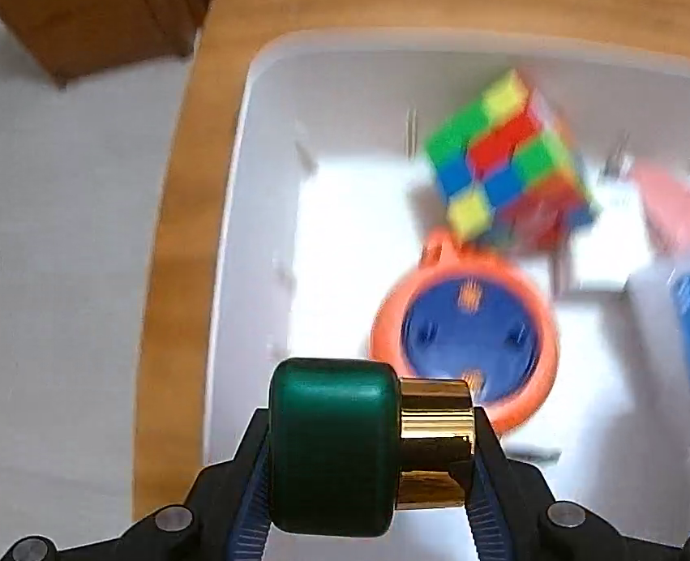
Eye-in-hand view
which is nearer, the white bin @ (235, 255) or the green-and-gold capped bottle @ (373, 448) It looks like the green-and-gold capped bottle is nearer.
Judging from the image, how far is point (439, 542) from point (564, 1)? Somewhere around 0.360 m.
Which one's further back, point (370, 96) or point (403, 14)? Point (403, 14) is further.
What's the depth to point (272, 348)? About 0.213 m from the camera.
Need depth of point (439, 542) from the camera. Roughly 0.202 m.
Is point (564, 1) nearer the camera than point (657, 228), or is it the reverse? Point (657, 228), it seems.
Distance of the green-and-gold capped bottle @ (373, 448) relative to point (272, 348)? Just about 0.127 m.
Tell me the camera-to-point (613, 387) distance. Around 0.214 m.
